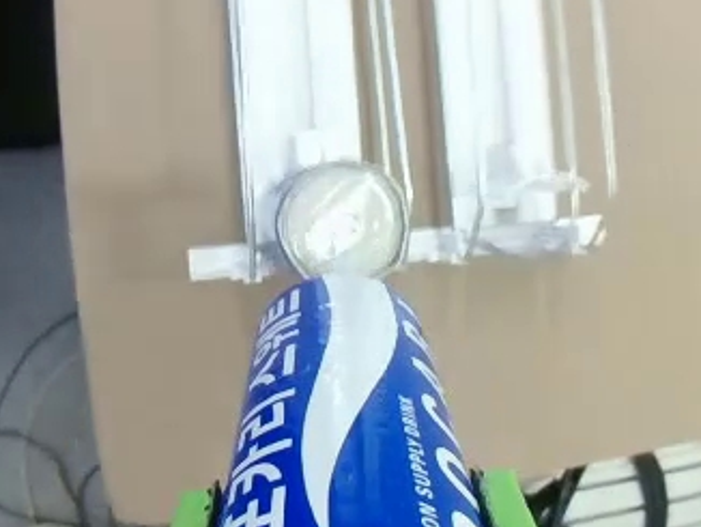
The image puts the spot at pixel (213, 291) at a depth of 44cm.
The depth at the spot at pixel (31, 175) is 126cm.
Going straight from the spot at pixel (18, 497) to the spot at pixel (78, 257) covers 106cm.
By my estimate, the spot at pixel (78, 257) is 42cm from the camera.
Checking the spot at pixel (18, 497) against the spot at pixel (351, 510), the farther from the camera turns out to be the spot at pixel (18, 497).
